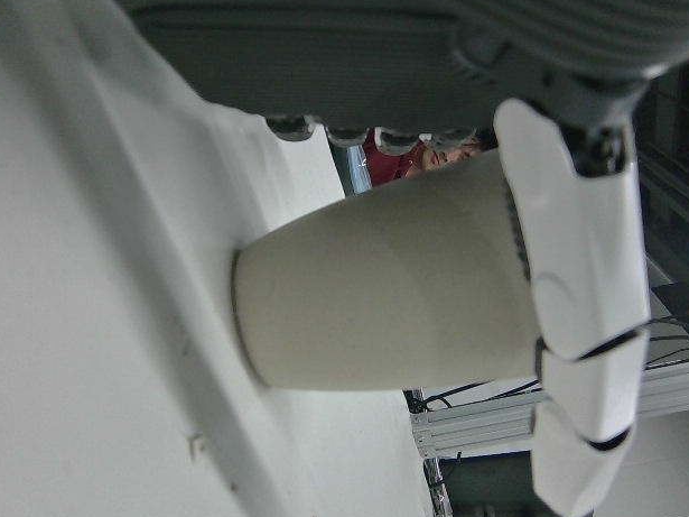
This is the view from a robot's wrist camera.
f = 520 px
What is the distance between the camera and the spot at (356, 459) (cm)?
Looks like 30.8 cm.
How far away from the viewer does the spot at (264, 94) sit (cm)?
I'd say 9.3 cm.
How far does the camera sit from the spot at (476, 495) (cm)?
112.9 cm from the camera.
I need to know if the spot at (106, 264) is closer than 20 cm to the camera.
yes
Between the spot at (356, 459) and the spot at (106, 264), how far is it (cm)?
About 24.1 cm.
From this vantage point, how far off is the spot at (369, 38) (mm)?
I'd say 77 mm.
